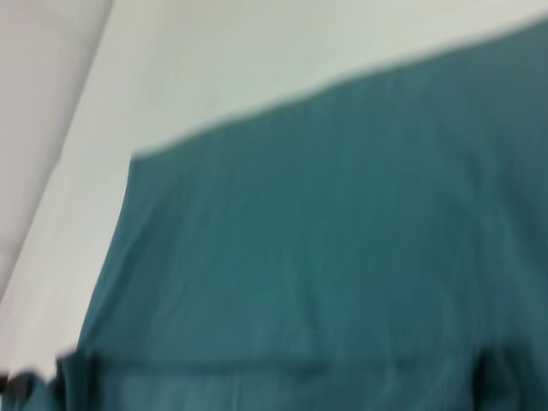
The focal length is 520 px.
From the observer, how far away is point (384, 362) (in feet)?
1.030

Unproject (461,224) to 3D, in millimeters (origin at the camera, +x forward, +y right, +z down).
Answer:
(314, 109, 10)

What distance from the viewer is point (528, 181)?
29.6cm

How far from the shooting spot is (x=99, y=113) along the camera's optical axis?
0.834 meters

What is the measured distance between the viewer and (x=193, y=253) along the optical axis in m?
0.500

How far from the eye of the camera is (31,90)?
0.892m

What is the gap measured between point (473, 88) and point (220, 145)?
0.900 feet

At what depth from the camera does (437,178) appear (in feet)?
1.109

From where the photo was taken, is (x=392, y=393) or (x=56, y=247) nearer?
(x=392, y=393)

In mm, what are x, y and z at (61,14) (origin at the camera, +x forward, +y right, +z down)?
(937, -390, -344)

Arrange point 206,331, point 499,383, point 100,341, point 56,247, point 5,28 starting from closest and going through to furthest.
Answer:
point 499,383 < point 206,331 < point 100,341 < point 56,247 < point 5,28

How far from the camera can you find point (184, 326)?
0.461 metres

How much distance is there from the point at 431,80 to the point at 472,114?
1.94 inches

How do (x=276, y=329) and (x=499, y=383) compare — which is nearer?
(x=499, y=383)

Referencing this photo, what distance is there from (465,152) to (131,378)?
358 millimetres

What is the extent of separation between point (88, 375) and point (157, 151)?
0.872 ft

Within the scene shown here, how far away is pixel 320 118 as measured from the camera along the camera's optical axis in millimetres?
448

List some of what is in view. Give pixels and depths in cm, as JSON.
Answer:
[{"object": "shirt", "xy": [343, 256], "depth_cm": 36.8}]
